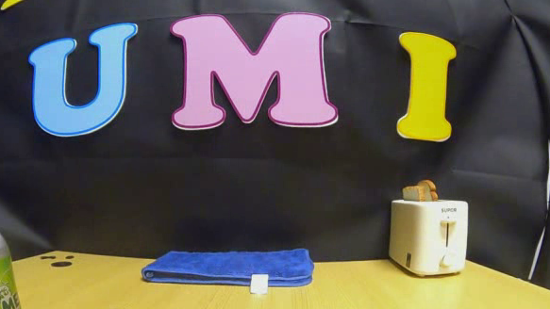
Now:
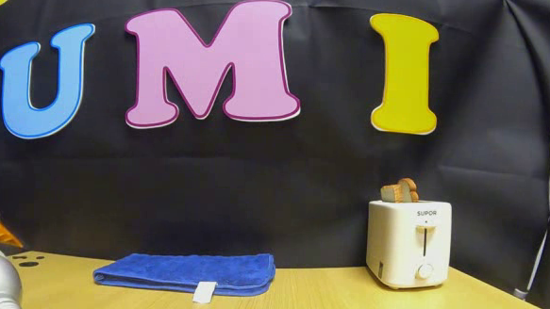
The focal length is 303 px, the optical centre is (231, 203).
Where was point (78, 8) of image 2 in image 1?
[117, 6]
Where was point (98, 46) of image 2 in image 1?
[141, 47]
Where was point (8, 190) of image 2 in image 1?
[35, 188]
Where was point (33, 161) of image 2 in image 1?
[65, 160]
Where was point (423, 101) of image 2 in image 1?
[441, 112]
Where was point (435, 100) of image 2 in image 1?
[450, 111]
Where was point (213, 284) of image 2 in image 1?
[266, 277]
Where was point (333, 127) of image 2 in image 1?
[363, 134]
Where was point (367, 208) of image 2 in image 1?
[390, 207]
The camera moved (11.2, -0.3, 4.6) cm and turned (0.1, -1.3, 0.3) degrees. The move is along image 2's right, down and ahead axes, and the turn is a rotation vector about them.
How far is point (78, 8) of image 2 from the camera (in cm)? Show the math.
Match in image 1: (117, 6)
Lens distortion: too large to triangulate
Depth ≈ 58.4 cm
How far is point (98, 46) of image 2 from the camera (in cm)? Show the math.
Match in image 1: (141, 47)
Lens distortion: too large to triangulate
Depth ≈ 61.5 cm
